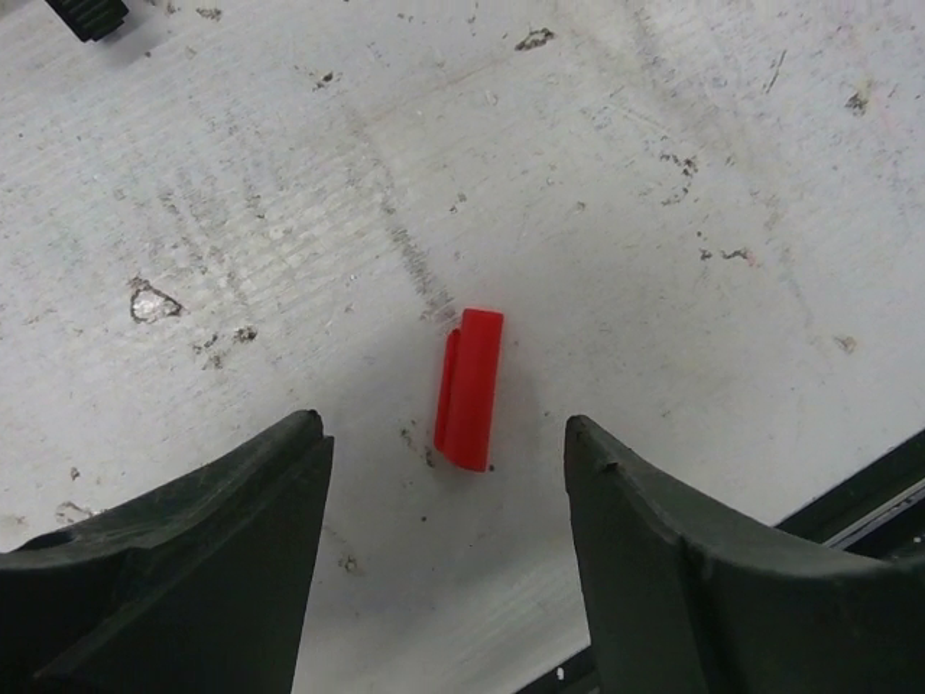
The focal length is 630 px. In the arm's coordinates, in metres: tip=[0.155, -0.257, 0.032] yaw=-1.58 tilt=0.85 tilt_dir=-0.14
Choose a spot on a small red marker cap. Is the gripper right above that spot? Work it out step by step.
Small red marker cap: at (473, 343)
Going straight down, the gripper lands at: (434, 415)
Error right in the picture ≈ 0.010 m
Error up in the picture ≈ 0.020 m
Picture right, in the arm's axes = (cos(yaw), sin(yaw)) = (cos(-1.58), sin(-1.58)) = (-0.009, -1.000)
Picture up, in the arm's axes = (-sin(yaw), cos(yaw)) = (1.000, -0.009)
Move = error right × picture right + error up × picture up = 0.010 × (-0.009, -1.000) + 0.020 × (1.000, -0.009) = (0.020, -0.010) m
Target = tip + move = (0.155, -0.257) + (0.020, -0.010) = (0.175, -0.267) m
Distance to move = √(0.020² + (-0.010)²) = 0.022 m
Lined up (within 0.02 m)? 0.022 ≥ 0.02, so no
